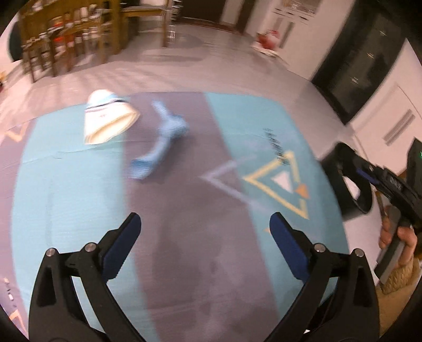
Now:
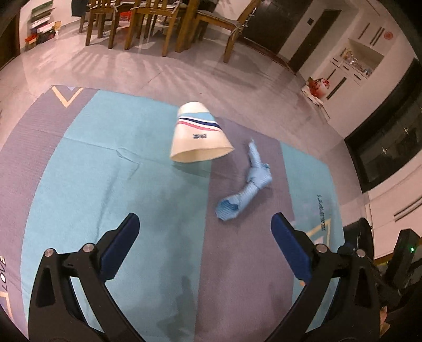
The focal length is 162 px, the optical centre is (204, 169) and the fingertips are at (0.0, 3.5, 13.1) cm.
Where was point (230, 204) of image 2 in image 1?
[142, 162]
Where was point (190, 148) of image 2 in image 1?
[97, 128]
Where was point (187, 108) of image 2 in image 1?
[92, 98]
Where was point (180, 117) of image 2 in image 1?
[87, 107]
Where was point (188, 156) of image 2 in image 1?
[99, 135]
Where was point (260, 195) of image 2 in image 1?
[180, 145]
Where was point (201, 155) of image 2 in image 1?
[110, 130]
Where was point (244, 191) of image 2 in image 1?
[154, 146]
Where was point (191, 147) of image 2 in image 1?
[97, 127]
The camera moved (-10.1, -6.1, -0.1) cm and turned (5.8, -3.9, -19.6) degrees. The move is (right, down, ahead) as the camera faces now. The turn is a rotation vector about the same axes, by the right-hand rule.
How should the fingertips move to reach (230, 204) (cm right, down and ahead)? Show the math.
In image 1: (142, 162)
Lens distortion: small
With the camera's turn undone = (142, 162) rotated by (-5.8, 3.9, 19.6) degrees = (157, 160)
Shift in x = 157 - 230 = -73 px
Pixels from centre = 157 - 204 = -47 px
Depth = (focal length · move right - pixels from centre · move ahead) / shift = (162 · (-10.1) - (-47) · (-0.1)) / (-73) = (-1636.2 - 4.7) / (-73) = -1640.9 / (-73) = 22.5 cm
Right of the camera = (x - centre x) · depth / focal length = (230 - 204) · 22.5 / 162 = 3.6 cm
Down from the camera = (y - centre y) · depth / focal length = (204 - 169) · 22.5 / 162 = 4.9 cm
From the fingertips = (right, down, depth) - fingertips = (3.6, 4.9, 22.5) - (0.0, 3.5, 13.1) = (3.6, 1.4, 9.4) cm
Would the fingertips close on that exact spot? no
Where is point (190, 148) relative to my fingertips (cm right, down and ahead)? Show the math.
In image 1: (97, 128)
Lens distortion: too large to triangulate
Depth ≈ 21.3 cm
Right of the camera = (x - centre x) · depth / focal length = (190 - 204) · 21.3 / 162 = -1.8 cm
Down from the camera = (y - centre y) · depth / focal length = (148 - 169) · 21.3 / 162 = -2.8 cm
From the fingertips = (right, down, depth) - fingertips = (-1.8, -2.8, 21.3) - (0.0, 3.5, 13.1) = (-1.8, -6.3, 8.2) cm
Would the fingertips close on that exact spot? no
